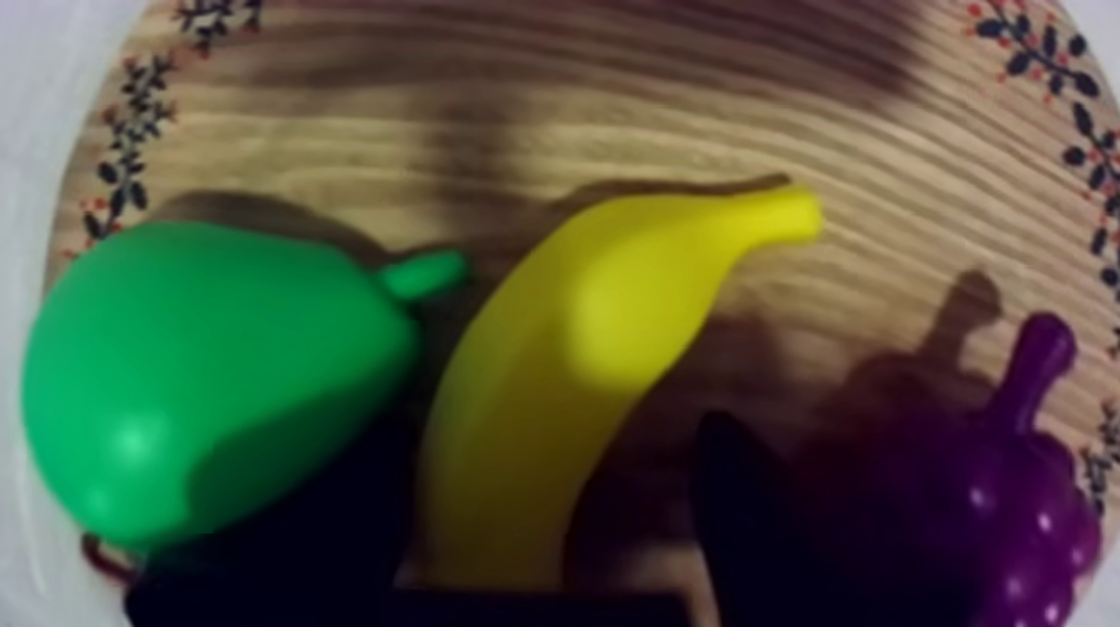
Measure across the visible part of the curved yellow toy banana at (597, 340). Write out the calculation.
Physical size ≈ 8.6 cm
Edge pixels: (426, 571), (706, 195)
Size in the image = √((706 − 426)² + (571 − 195)²) = 469 px
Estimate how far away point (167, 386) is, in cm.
8.6
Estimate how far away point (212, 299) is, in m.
0.093
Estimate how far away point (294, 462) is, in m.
0.103
